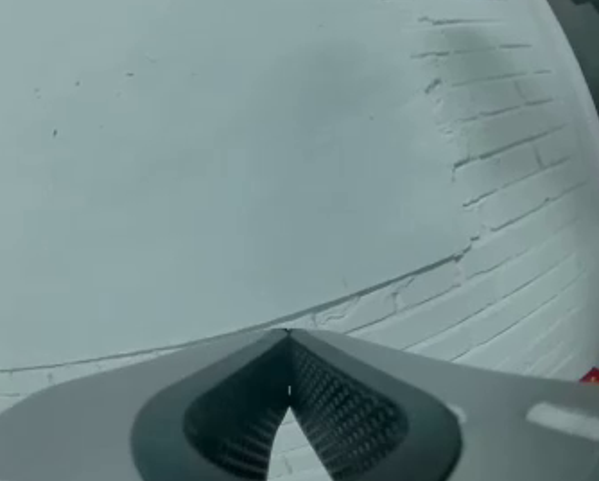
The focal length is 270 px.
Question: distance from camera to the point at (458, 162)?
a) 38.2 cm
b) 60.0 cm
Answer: a) 38.2 cm

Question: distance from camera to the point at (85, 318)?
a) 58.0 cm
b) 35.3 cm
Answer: b) 35.3 cm

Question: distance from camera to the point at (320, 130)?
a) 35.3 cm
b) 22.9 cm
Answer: a) 35.3 cm

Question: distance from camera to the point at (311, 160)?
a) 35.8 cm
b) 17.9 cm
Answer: a) 35.8 cm

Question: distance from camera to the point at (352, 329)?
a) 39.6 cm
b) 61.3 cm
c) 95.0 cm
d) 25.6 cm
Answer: a) 39.6 cm

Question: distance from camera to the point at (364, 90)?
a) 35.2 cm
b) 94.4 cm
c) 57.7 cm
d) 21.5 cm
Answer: a) 35.2 cm

